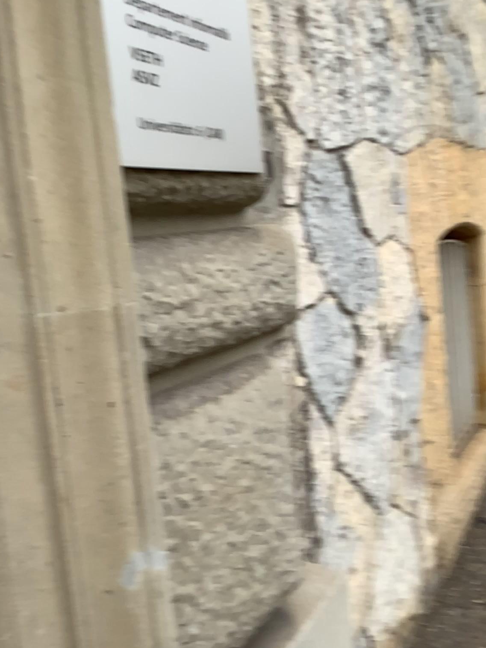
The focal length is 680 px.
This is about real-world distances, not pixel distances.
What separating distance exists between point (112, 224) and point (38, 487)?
287 millimetres

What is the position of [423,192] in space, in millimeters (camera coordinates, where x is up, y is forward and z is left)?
(468, 2379, -642)

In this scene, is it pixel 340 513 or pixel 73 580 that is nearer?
pixel 73 580

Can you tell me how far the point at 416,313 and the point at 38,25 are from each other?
1.82m

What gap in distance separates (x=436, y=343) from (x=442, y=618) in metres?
0.92

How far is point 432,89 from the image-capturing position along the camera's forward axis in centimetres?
250

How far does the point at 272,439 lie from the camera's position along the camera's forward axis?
1.20 m

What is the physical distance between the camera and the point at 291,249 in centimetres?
133

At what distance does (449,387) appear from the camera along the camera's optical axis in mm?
2603

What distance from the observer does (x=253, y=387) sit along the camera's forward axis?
1.17 m

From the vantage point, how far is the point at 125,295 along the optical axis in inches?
29.9

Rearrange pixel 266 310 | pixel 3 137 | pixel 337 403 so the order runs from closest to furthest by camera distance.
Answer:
pixel 3 137
pixel 266 310
pixel 337 403

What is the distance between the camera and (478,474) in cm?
301

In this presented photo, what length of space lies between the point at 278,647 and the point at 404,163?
60.5 inches

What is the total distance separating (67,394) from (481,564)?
2.24 m

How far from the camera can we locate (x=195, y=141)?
1.01m

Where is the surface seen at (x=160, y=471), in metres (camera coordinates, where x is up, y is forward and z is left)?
(-0.21, 0.96, 0.12)

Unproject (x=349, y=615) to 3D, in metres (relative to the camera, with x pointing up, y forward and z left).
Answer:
(-0.70, 1.66, -0.26)

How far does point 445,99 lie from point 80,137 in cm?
228

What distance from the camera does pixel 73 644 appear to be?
0.76 meters

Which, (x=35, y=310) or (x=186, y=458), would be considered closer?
(x=35, y=310)

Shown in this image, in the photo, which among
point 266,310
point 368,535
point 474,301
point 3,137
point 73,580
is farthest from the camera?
point 474,301
